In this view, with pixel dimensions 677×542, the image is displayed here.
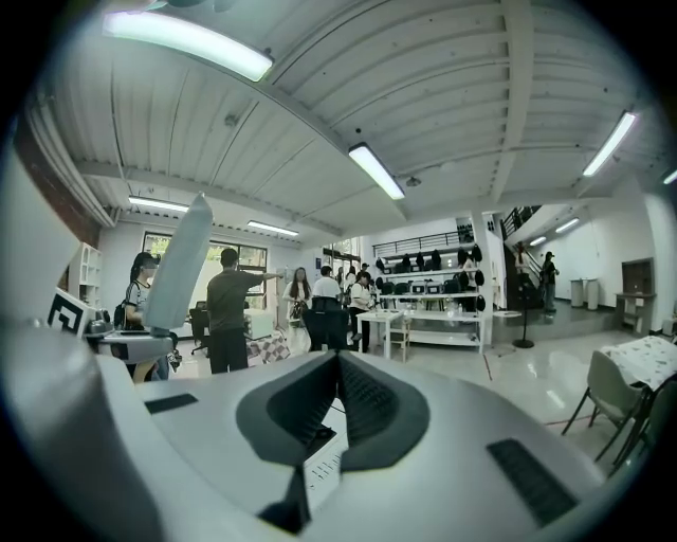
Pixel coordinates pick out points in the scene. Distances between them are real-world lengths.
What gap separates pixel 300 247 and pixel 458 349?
508.7 centimetres

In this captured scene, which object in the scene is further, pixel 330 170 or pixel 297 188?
pixel 297 188

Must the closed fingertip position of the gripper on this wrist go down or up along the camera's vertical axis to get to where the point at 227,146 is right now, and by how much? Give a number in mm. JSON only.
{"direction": "up", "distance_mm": 1540}

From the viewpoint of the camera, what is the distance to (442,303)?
393.0 centimetres

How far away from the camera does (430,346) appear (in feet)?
8.68

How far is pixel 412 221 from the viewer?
3.35m

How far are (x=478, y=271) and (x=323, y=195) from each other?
2.95m

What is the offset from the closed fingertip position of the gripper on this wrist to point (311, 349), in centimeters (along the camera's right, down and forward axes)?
(-31.2, 81.3, 151.0)

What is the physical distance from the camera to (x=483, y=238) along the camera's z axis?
7.960 ft

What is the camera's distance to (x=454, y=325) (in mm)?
3297

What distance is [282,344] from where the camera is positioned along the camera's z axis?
1.56 m

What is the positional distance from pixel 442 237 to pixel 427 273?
500.0cm

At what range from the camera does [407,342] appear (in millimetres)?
2619

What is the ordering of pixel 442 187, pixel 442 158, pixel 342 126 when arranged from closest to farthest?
1. pixel 342 126
2. pixel 442 158
3. pixel 442 187

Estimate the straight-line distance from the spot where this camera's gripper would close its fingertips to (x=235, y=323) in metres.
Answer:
1.53

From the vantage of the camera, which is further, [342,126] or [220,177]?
[220,177]

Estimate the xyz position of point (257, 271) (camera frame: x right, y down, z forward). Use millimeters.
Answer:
(-2523, 32, 4510)

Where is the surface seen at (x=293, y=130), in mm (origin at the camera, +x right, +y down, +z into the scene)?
(-508, -1505, 1353)

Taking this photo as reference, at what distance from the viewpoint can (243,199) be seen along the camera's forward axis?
8.017 ft

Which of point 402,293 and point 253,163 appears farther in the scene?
point 402,293

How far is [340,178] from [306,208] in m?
1.13

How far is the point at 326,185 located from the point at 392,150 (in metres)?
1.16

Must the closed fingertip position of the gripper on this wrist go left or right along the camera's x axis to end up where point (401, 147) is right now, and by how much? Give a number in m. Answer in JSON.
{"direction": "right", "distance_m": 0.757}

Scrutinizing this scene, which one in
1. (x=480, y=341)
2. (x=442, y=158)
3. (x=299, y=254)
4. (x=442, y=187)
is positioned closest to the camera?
(x=442, y=158)

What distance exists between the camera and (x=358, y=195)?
272.3 centimetres

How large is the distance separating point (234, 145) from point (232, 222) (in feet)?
8.34

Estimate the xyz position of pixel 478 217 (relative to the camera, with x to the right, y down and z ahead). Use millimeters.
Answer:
(2735, -1051, 2493)
